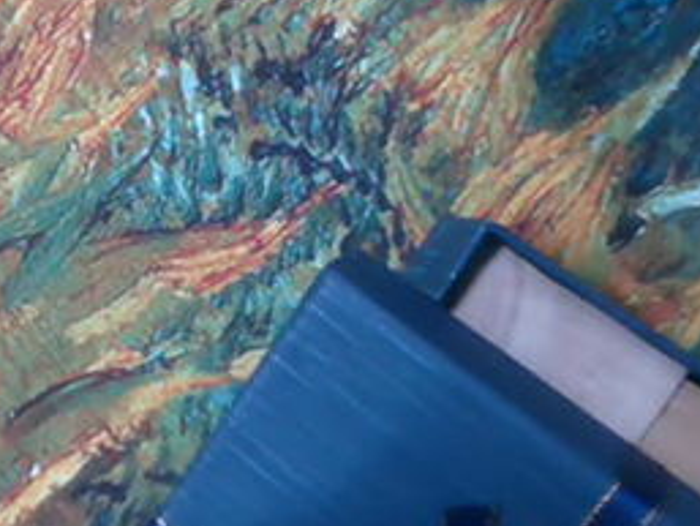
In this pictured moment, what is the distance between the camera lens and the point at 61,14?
1.140ft

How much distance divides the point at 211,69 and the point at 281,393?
12.4cm

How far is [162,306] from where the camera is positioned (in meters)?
0.354

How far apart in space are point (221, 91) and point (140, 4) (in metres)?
0.034

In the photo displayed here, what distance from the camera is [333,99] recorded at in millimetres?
356

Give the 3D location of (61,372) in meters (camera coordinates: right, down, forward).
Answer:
(-0.084, 0.032, 0.353)

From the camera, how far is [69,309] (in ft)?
1.155

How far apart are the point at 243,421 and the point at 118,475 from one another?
0.102 metres

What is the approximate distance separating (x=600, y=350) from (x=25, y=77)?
17.6cm

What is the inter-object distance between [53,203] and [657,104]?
0.177 metres

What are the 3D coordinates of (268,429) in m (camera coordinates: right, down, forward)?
(-0.018, 0.036, 0.267)

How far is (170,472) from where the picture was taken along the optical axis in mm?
357

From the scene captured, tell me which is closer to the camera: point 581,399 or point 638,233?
point 581,399

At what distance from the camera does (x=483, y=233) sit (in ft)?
0.951

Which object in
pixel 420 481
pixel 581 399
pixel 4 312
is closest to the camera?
pixel 420 481

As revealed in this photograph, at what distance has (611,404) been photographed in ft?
0.997

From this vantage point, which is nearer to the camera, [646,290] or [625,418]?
[625,418]

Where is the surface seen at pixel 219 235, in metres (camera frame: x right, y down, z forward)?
(-0.038, -0.008, 0.355)

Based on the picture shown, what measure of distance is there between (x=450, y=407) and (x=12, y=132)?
6.43 inches

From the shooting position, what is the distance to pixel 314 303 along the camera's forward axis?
0.262m

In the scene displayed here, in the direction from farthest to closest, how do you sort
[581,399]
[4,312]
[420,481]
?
[4,312], [581,399], [420,481]

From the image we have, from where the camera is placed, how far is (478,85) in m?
0.358

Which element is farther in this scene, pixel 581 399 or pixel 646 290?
pixel 646 290
